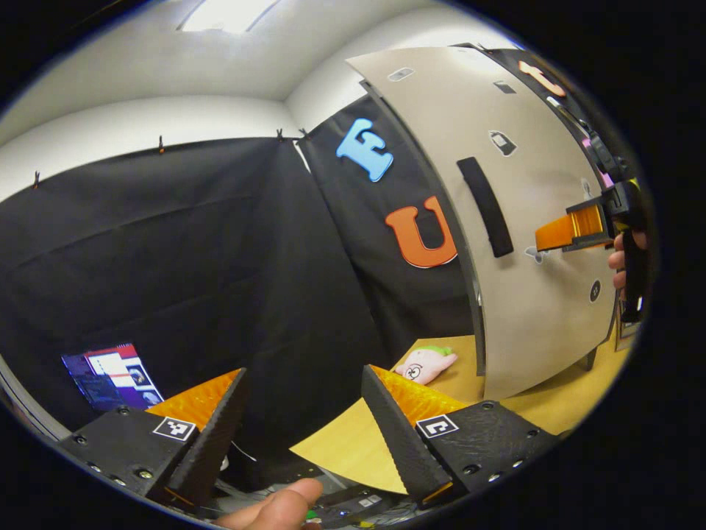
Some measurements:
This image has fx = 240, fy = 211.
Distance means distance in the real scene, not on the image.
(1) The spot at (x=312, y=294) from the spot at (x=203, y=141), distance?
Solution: Looks like 0.946 metres.
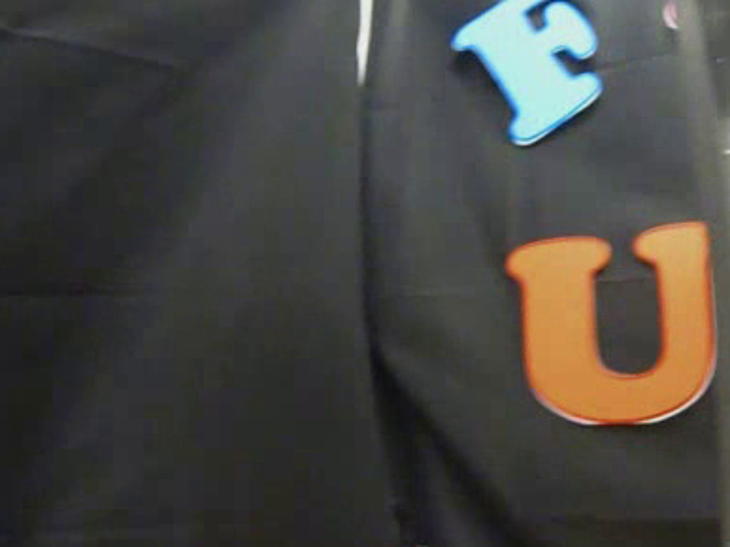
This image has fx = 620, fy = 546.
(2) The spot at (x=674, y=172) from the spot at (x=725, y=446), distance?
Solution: Looks like 0.587 metres.
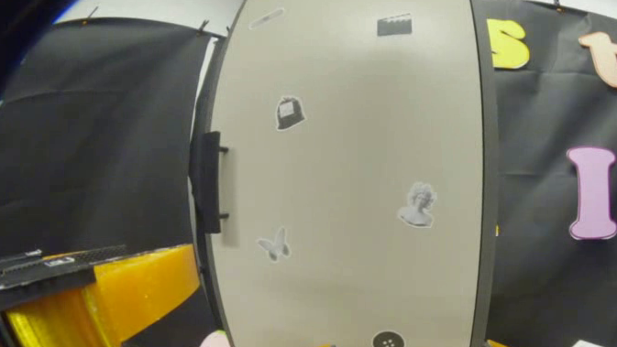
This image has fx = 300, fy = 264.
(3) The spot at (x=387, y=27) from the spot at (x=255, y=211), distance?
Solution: Looks like 0.259 metres.
